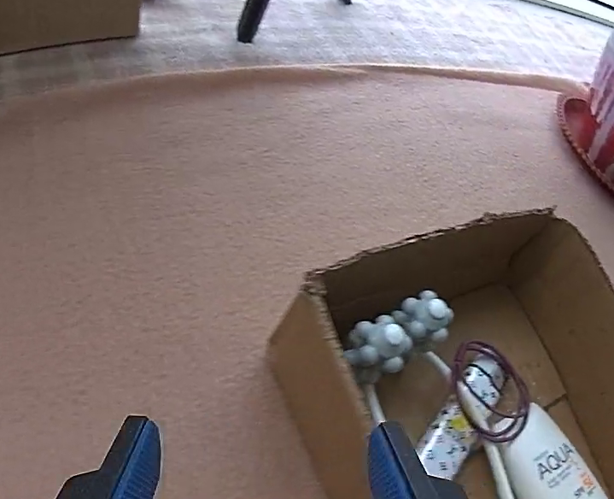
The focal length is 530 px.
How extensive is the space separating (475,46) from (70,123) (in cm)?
40.7

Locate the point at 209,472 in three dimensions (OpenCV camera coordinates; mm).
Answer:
(-39, 90, 199)

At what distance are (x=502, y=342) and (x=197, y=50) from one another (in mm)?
278

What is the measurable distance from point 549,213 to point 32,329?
25.9 cm

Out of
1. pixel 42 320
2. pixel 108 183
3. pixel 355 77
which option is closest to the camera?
pixel 42 320

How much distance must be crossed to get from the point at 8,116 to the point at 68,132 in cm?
4.1

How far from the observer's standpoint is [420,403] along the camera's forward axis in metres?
0.24

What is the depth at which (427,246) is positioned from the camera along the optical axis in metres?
0.22

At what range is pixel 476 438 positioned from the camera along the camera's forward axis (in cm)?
22.5

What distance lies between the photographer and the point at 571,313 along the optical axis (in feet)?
0.87

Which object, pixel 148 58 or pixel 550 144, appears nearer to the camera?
pixel 148 58

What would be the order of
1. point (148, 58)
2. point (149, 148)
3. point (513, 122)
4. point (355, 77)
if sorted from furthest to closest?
point (513, 122) > point (355, 77) > point (148, 58) > point (149, 148)

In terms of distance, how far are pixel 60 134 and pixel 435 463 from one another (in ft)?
0.85

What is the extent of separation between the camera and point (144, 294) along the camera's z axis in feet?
0.77

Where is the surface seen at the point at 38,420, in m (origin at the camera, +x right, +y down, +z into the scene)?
(-0.109, 0.069, 0.186)

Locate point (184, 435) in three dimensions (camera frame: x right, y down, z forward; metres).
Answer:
(-0.050, 0.077, 0.204)

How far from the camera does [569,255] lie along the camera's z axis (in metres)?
0.26

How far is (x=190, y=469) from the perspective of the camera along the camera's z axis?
0.645 feet

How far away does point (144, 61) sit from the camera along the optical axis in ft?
1.09

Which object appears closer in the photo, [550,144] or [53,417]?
[53,417]

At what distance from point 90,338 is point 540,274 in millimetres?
238

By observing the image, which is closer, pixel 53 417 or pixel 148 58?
pixel 53 417

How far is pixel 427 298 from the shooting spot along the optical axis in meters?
0.22
